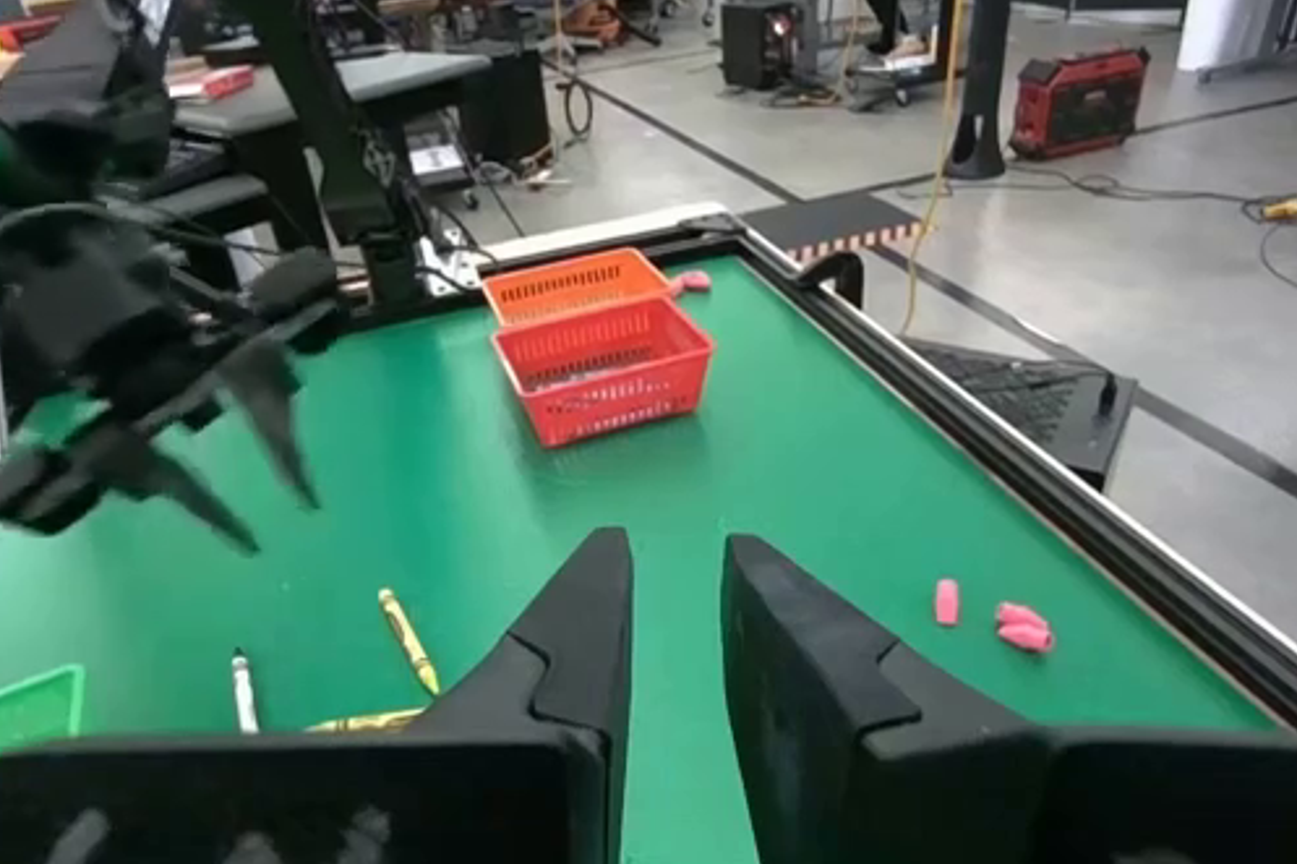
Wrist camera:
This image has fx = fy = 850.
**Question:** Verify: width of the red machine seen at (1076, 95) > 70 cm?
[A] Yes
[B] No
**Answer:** [B] No

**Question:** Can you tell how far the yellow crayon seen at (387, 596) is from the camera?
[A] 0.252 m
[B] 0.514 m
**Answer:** [B] 0.514 m

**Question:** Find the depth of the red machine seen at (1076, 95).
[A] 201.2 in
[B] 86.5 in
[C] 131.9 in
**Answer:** [C] 131.9 in

